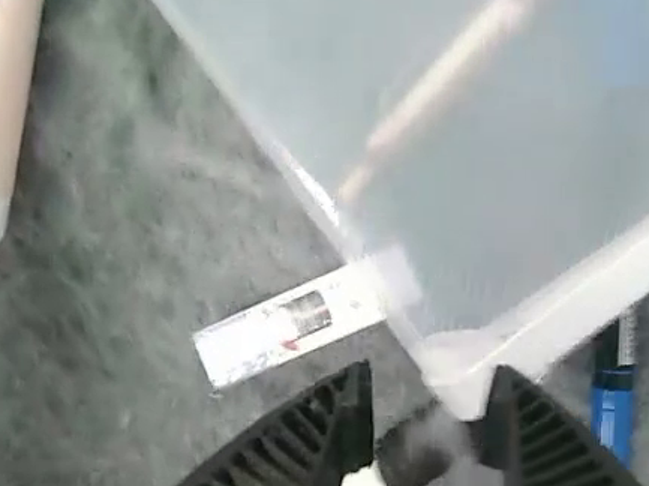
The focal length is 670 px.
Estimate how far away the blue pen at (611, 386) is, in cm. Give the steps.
Actual span ≈ 1.1 cm
Opposite edges: (591, 386), (633, 388)
Span in pixels = √((633 - 591)² + (388 - 386)²) = 42 px
Distance = focal length × actual span / span in pixels = 670 × 1.1 / 42 = 17.5 cm
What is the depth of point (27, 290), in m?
0.201
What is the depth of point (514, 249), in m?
0.183
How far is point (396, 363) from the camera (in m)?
0.188
